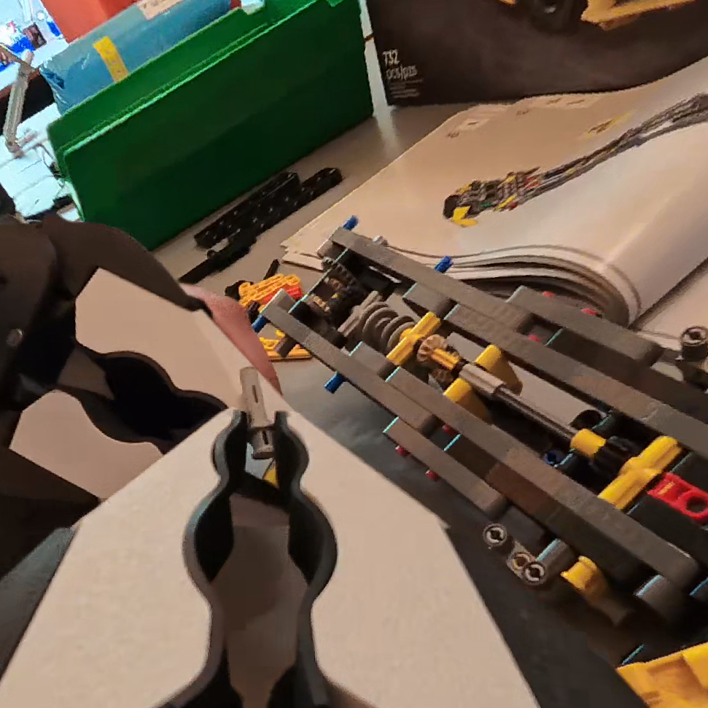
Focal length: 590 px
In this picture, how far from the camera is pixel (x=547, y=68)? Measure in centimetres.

The depth is 48.5 cm.

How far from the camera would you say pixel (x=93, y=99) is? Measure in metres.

Somewhere near 0.656 m.

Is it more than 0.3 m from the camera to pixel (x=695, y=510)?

No.

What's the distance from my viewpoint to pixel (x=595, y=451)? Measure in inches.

Approximately 7.2 in.

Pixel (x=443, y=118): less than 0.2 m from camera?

No.

